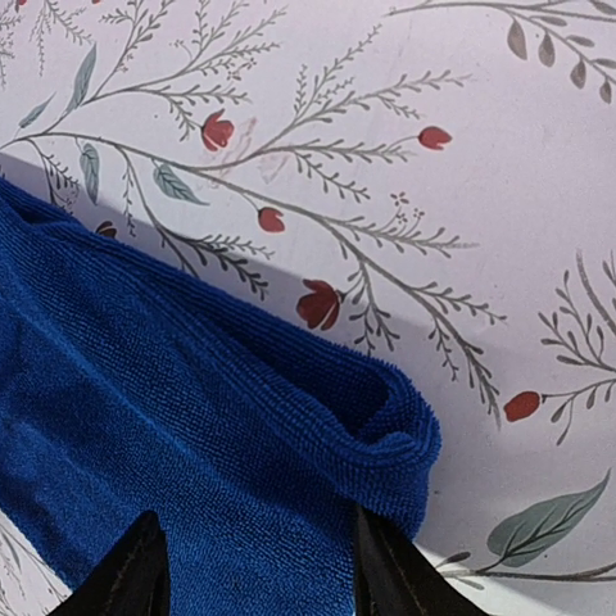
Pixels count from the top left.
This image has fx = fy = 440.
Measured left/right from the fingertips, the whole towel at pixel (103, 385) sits 49 millimeters to the left.
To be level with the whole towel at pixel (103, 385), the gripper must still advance 46 millimeters.
